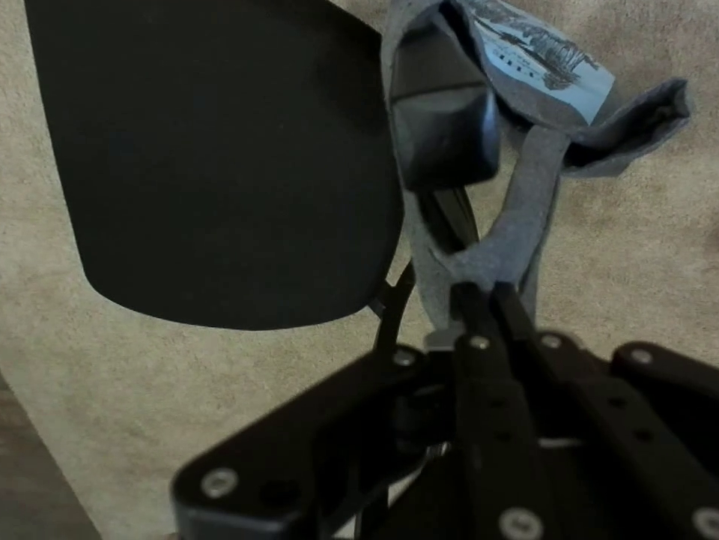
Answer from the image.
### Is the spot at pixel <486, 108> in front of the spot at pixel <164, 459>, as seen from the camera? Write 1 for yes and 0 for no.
1

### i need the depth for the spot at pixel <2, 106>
4.1 feet

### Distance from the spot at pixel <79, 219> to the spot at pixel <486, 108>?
2.3 feet

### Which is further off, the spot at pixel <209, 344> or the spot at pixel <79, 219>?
The spot at pixel <209, 344>

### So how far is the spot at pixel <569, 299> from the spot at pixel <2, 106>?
4.3 feet

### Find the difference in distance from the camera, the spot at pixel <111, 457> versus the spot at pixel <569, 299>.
2.3 feet

